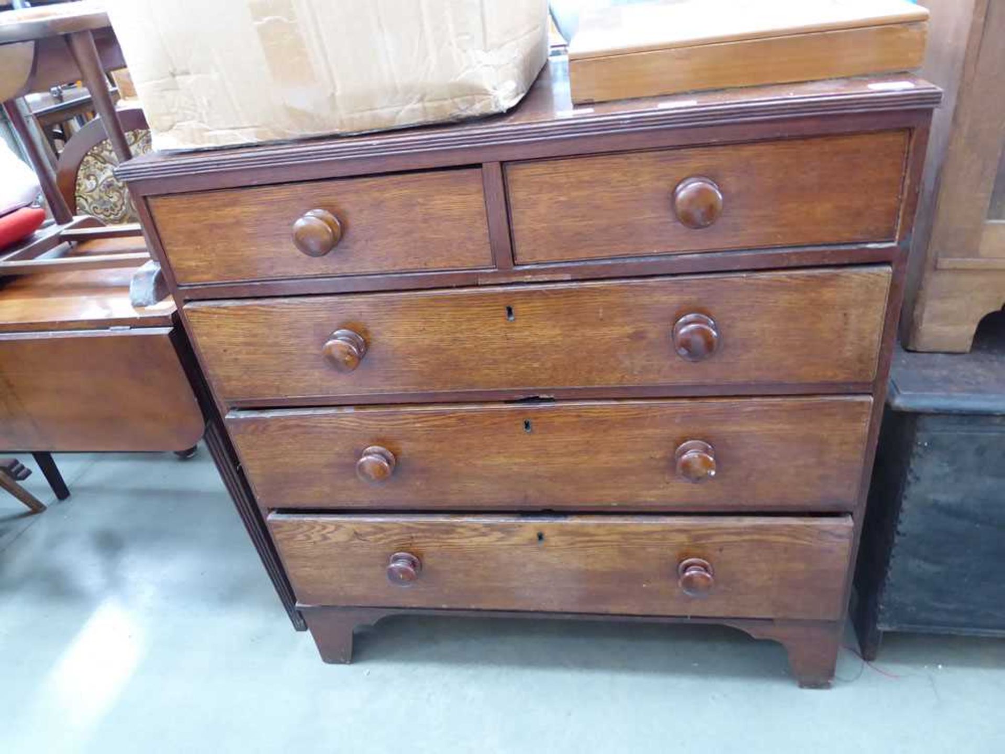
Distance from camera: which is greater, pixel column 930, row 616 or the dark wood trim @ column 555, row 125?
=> Pixel column 930, row 616.
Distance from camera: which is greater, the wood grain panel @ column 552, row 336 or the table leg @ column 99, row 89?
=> The table leg.
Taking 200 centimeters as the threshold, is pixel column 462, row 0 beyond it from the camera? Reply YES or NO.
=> NO.
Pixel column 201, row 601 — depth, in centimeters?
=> 208.7 centimeters.
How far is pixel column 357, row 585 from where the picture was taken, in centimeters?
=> 174.5 centimeters.
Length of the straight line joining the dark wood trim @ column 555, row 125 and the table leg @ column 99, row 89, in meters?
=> 0.874 meters.
